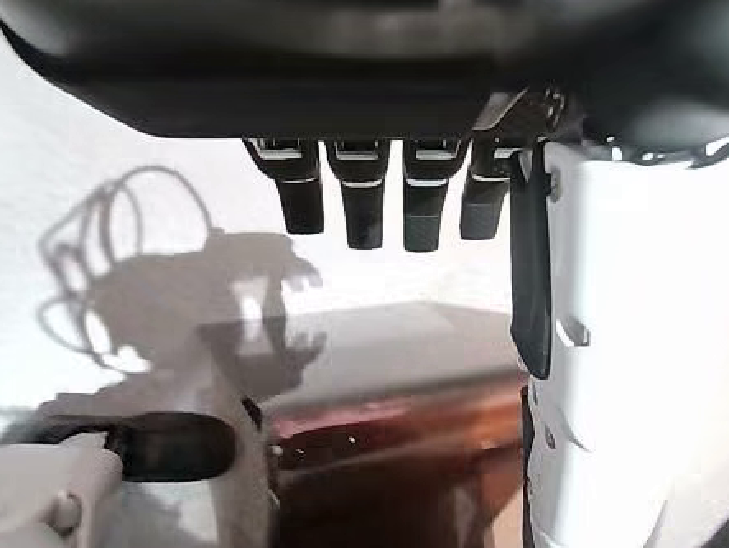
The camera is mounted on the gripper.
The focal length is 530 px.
Input: between the point at (x=181, y=186) and the point at (x=433, y=274) which is further from camera
[A] the point at (x=181, y=186) [B] the point at (x=433, y=274)
Output: B
Input: closer to camera: the point at (x=389, y=272) or the point at (x=224, y=517)?
[A] the point at (x=224, y=517) [B] the point at (x=389, y=272)
Output: A
Input: Tell which is farther away: the point at (x=394, y=348) or the point at (x=68, y=147).
[A] the point at (x=68, y=147) [B] the point at (x=394, y=348)
Output: B
